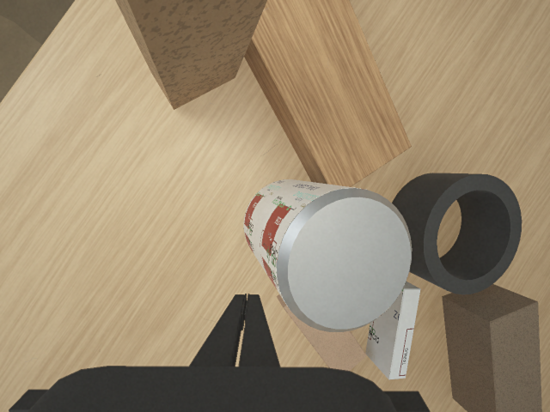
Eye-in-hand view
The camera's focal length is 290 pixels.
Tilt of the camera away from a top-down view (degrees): 17
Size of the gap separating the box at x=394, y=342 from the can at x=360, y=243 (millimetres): 69
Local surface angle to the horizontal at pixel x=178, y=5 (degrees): 90
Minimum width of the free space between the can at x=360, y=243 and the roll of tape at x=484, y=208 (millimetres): 61
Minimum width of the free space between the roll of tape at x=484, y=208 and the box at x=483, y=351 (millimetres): 28
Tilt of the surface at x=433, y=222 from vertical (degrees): 90
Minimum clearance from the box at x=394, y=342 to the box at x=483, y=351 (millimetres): 64
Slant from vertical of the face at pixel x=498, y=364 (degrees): 89
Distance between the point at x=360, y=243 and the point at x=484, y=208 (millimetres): 196
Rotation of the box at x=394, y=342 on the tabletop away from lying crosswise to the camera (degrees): 83
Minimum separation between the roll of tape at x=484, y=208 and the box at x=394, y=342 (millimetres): 10
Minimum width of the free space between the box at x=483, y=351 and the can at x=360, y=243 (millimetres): 152
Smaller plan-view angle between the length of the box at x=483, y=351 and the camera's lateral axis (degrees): 78
